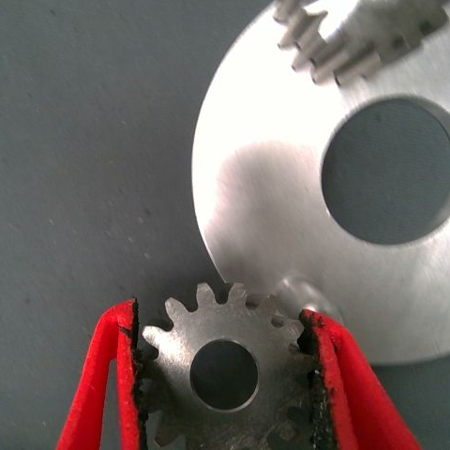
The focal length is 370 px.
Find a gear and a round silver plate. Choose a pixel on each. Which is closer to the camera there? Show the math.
Gear: at (254, 327), depth ≈ 8.0 cm
Round silver plate: at (268, 124), depth ≈ 12.5 cm
Depths: 8.0 < 12.5
Closer: gear
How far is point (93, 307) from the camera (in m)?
0.141
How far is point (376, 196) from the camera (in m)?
0.133
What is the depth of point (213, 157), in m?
0.127
